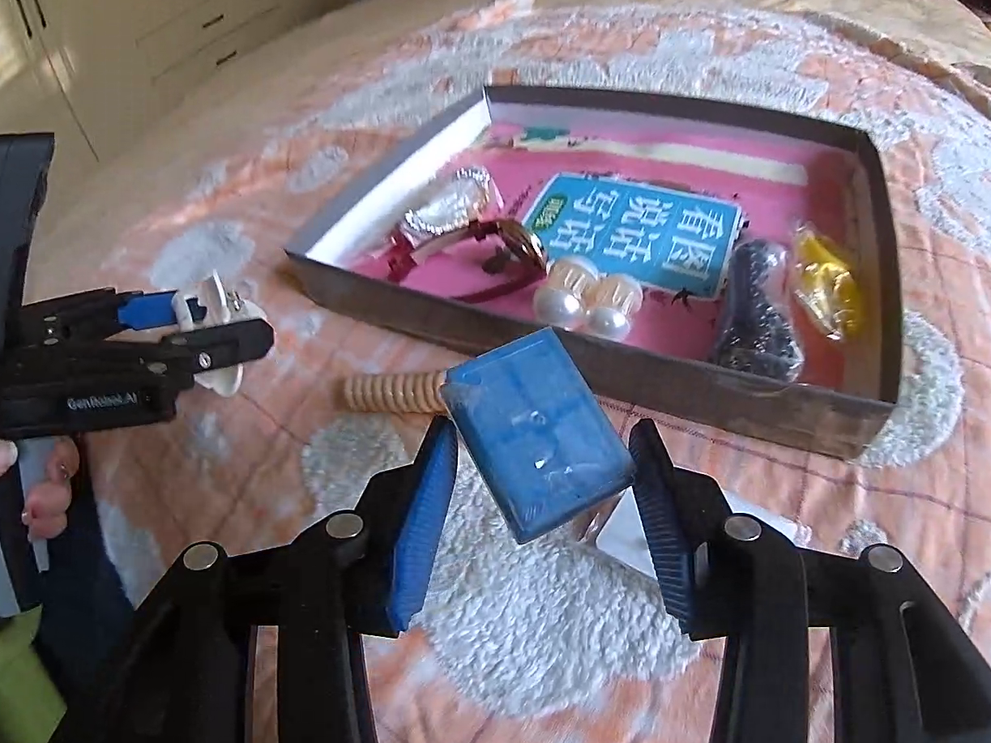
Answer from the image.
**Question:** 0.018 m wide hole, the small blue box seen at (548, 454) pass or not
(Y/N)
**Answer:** N

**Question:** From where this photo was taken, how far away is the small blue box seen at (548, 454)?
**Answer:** Relative to the camera, the small blue box seen at (548, 454) sits at a depth of 10.6 cm.

